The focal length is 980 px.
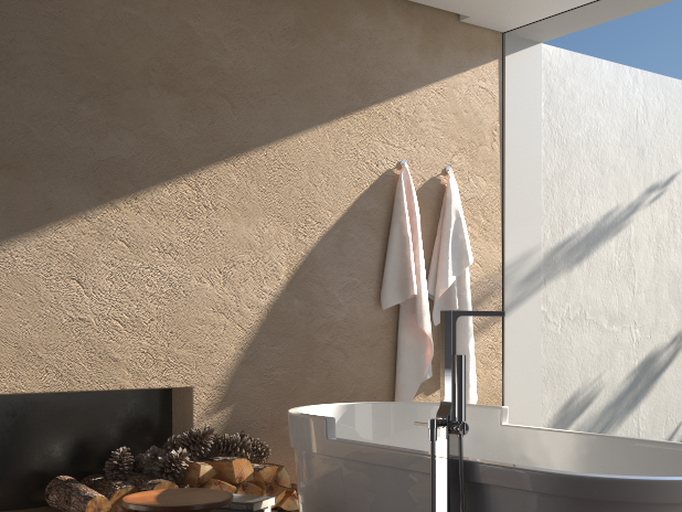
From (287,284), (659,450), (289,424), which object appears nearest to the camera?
(659,450)

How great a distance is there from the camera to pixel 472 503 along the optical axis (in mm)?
2861

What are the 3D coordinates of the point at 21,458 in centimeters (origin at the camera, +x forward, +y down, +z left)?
(482, 99, 155)

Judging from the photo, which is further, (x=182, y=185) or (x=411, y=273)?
(x=411, y=273)

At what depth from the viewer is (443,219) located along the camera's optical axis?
6.08m

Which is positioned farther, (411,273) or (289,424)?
(411,273)

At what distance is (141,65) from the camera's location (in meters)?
5.06

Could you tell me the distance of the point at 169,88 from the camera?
5.14 meters

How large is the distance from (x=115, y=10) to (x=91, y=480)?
2.31 metres

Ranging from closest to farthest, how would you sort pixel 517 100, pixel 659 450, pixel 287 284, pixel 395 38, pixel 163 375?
pixel 659 450, pixel 163 375, pixel 287 284, pixel 395 38, pixel 517 100

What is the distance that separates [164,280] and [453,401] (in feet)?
8.26

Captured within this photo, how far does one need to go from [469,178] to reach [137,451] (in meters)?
2.68

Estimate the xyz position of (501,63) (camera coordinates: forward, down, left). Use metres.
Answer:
(6.49, -1.27, -1.06)

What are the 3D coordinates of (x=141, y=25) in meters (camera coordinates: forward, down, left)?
(5.08, -1.14, 0.99)

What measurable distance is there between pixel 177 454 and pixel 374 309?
1.50 metres

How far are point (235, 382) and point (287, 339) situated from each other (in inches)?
15.5

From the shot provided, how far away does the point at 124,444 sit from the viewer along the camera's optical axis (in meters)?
5.11

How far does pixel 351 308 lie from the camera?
5686 mm

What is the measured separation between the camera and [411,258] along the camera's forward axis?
19.0ft

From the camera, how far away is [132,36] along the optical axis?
5.05 meters

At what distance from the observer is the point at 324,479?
353 centimetres

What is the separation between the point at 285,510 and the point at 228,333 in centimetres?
99

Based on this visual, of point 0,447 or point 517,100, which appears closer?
point 0,447
